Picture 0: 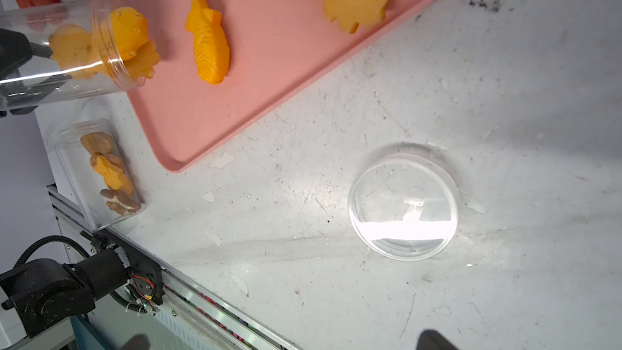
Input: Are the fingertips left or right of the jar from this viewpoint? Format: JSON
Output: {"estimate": "right"}
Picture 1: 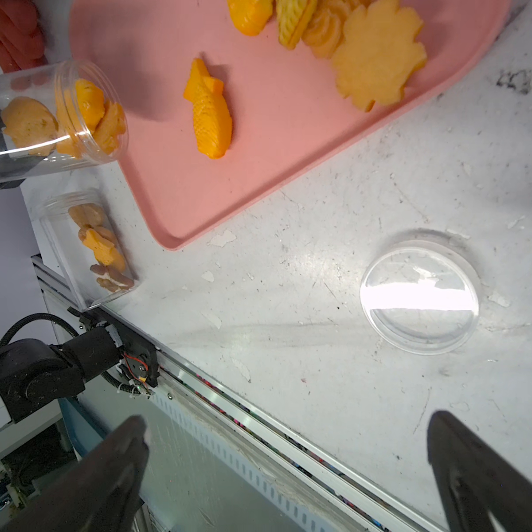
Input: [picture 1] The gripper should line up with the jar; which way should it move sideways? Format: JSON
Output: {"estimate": "left"}
